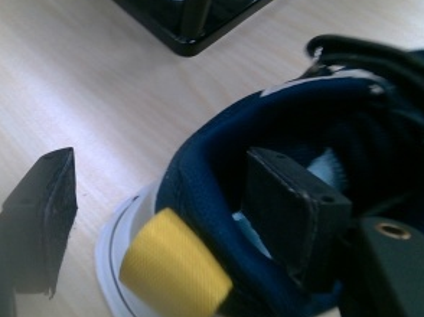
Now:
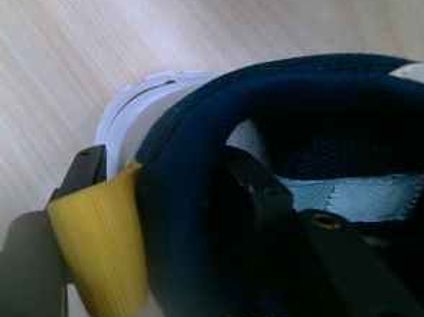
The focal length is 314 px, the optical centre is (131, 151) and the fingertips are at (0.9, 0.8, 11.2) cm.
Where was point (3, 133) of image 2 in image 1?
out of view
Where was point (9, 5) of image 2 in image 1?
out of view
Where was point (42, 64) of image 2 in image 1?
out of view
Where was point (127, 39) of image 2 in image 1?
[51, 131]
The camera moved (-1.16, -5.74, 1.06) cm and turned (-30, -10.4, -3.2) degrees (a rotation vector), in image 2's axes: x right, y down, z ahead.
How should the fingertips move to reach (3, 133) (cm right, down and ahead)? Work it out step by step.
In image 1: out of view, so can't triangulate
Depth by eye ≈ 17.1 cm
Right of the camera = (x − centre x) × depth / focal length = (3 − 131) × 17.1 / 314 = -7.0 cm
Down from the camera = (y − centre y) × depth / focal length = (133 − 151) × 17.1 / 314 = -1.0 cm
Offset = (right, down, depth) − fingertips = (-7.0, -1.0, 17.1) − (0.9, 0.8, 11.2) = (-7.9, -1.8, 5.9) cm
Between the fingers? no
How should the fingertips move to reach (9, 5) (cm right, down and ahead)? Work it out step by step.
In image 1: out of view, so can't triangulate
Depth by eye ≈ 16.5 cm
Right of the camera ≈ -6.5 cm
Down from the camera ≈ -7.8 cm
Offset = (right, down, depth) − fingertips = (-6.5, -7.8, 16.5) − (0.9, 0.8, 11.2) = (-7.4, -8.6, 5.3) cm
Between the fingers? no
